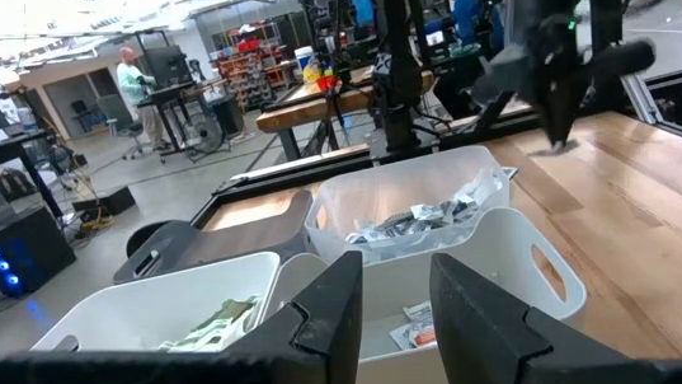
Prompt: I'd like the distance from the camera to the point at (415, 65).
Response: about 68.1 centimeters

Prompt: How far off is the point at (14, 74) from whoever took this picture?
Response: about 407.3 centimeters

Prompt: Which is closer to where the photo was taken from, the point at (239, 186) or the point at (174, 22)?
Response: the point at (239, 186)

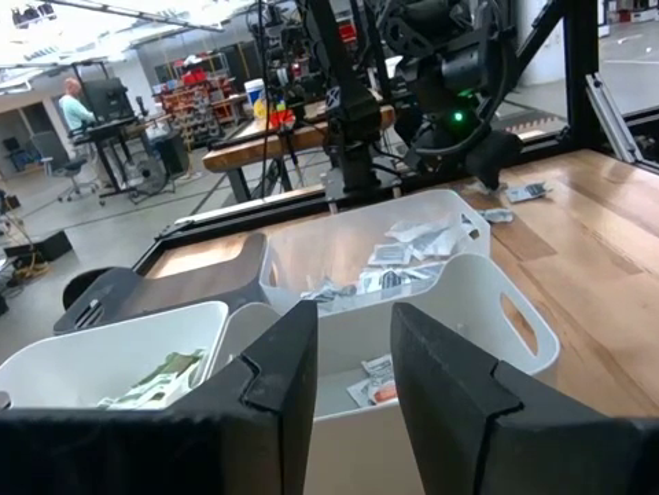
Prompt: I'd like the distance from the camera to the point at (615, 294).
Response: about 37.8 centimeters

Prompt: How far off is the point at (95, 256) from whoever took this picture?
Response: about 307.4 centimeters

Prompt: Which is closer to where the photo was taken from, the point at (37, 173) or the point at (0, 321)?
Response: the point at (0, 321)

